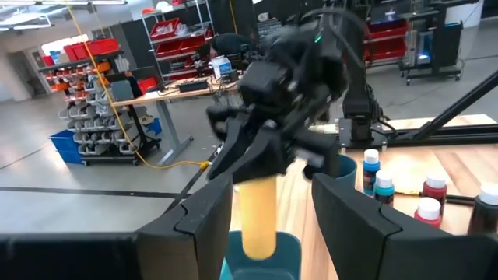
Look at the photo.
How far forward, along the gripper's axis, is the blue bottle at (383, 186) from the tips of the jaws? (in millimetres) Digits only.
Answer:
295
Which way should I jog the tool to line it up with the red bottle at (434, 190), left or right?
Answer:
right
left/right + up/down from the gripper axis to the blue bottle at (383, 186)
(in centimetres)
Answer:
right: 22.3, down: 16.9
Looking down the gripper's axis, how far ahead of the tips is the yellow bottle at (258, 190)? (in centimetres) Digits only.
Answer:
17.1
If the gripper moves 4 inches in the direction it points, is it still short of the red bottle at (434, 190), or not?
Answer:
yep
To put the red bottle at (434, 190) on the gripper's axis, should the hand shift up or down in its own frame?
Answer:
down
